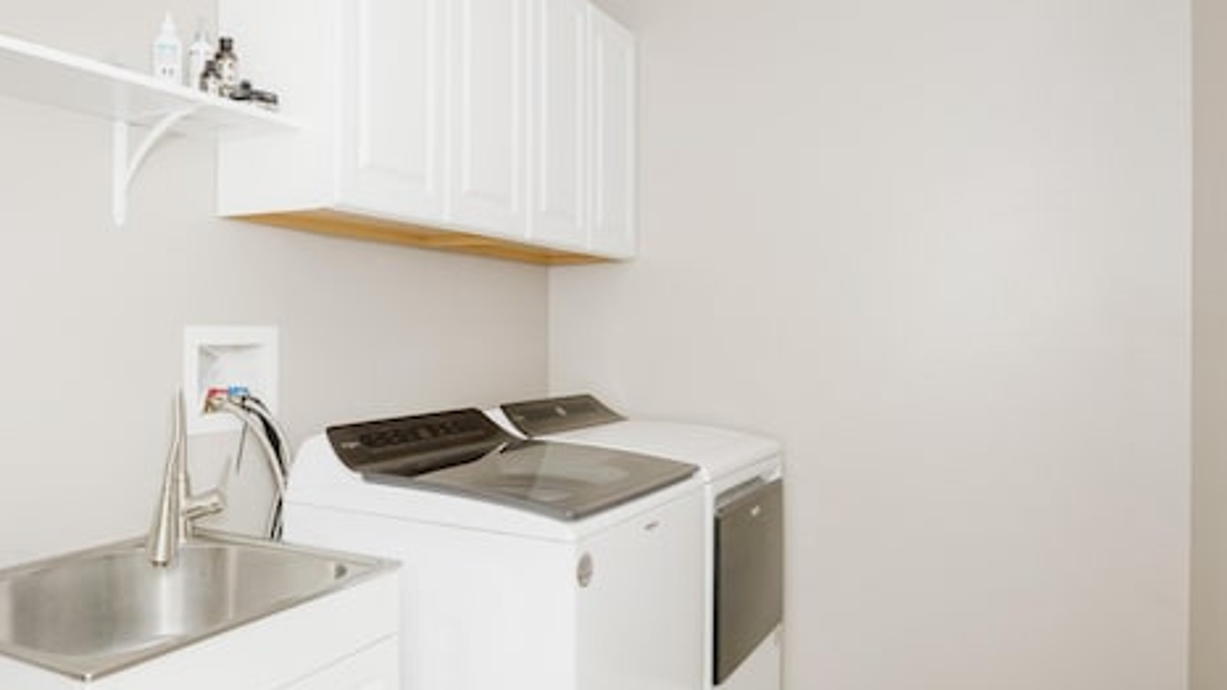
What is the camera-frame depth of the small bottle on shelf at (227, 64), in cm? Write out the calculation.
Opposite edges: (220, 36), (232, 91)
Physical size parallel to the image plane ≈ 11.1 cm
Size in pixels = sqrt((232 - 220)^2 + (91 - 36)^2) = 56 px
Focal length ≈ 930 px
Depth = focal length * physical size / size in pixels = 930 * 11.1 / 56 = 184.3 cm
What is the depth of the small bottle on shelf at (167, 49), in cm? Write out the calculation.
Opposite edges: (170, 14), (168, 82)
Physical size parallel to the image plane ≈ 12.5 cm
Size in pixels = sqrt((170 - 168)^2 + (82 - 14)^2) = 68 px
Depth = focal length * physical size / size in pixels = 930 * 12.5 / 68 = 171.0 cm
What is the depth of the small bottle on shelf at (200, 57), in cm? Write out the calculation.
Opposite edges: (202, 25), (189, 84)
Physical size parallel to the image plane ≈ 11.8 cm
Size in pixels = sqrt((202 - 189)^2 + (84 - 25)^2) = 60 px
Depth = focal length * physical size / size in pixels = 930 * 11.8 / 60 = 182.9 cm
